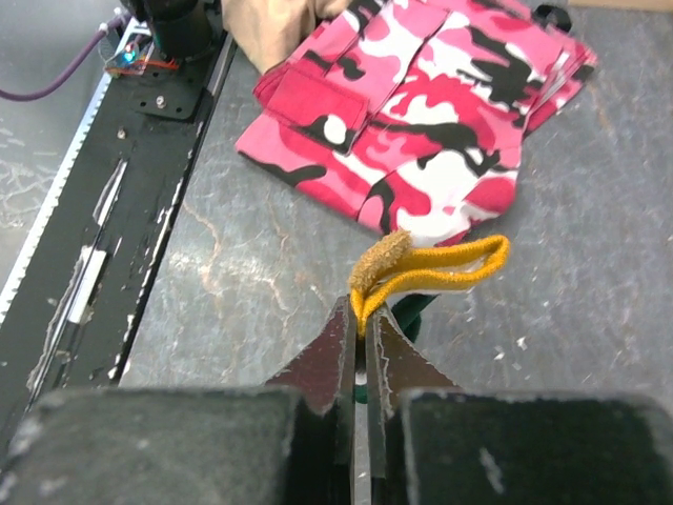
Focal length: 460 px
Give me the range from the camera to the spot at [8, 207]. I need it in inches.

around 18.6in

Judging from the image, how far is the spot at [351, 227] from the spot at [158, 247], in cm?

around 19.0cm

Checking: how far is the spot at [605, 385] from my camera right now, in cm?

around 39.4cm

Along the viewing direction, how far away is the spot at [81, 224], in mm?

around 463mm

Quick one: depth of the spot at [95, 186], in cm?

around 47.6cm

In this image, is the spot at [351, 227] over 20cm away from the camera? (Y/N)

Y

